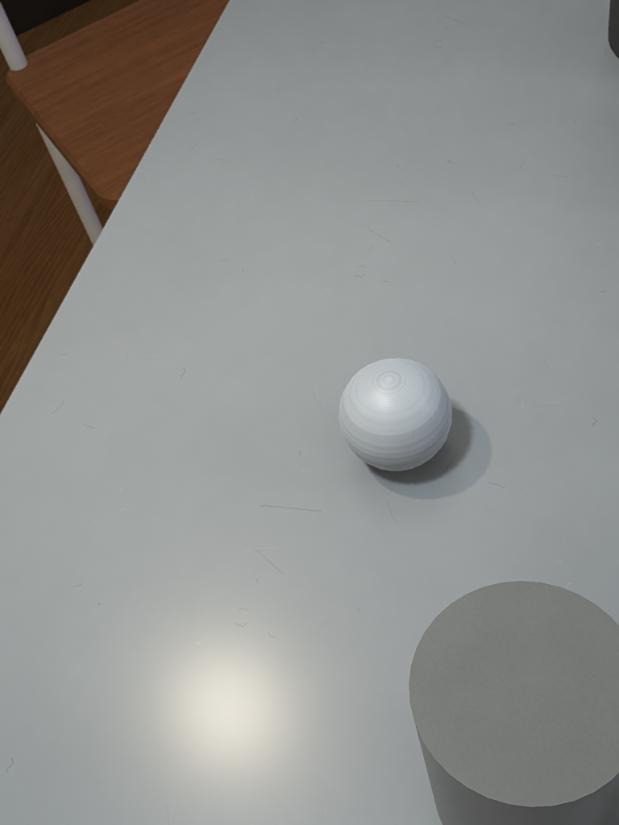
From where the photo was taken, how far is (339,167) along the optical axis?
506 mm

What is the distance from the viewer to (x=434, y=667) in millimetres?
257

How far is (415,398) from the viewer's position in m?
0.36

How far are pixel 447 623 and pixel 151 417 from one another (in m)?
0.20

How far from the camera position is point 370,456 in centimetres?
37.1

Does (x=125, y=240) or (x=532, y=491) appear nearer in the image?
(x=532, y=491)

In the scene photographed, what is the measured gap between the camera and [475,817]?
25.6 cm

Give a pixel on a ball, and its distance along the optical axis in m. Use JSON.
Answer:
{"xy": [395, 414], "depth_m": 0.360}

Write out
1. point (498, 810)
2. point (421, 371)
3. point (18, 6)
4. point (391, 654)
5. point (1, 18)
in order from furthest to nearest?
point (18, 6), point (1, 18), point (421, 371), point (391, 654), point (498, 810)

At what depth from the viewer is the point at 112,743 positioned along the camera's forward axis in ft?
1.13

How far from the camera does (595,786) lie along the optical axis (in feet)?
0.76

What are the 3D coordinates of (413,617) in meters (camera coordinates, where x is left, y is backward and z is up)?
(-0.036, -0.354, -0.072)

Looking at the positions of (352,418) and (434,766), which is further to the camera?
(352,418)

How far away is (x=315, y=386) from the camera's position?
42.4 cm

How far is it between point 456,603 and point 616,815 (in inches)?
2.92

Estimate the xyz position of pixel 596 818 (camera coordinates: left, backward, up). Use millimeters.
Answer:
(-72, -254, -103)

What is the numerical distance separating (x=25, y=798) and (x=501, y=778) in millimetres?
179

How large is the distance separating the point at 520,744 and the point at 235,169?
35.7 centimetres
